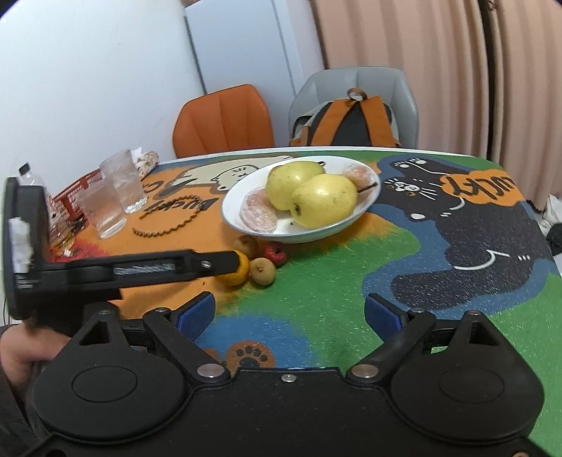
* **the spot at (188, 356) depth value:** 0.06 meters
* **distance to the spot at (363, 47) minus distance to the spot at (292, 123):** 0.28 meters
* **the spot at (485, 92)/the spot at (505, 166) farther from lens:** the spot at (505, 166)
* **camera range to the spot at (476, 87):** 1.00 meters
* **the spot at (381, 55) distance to camera:** 1.16 meters
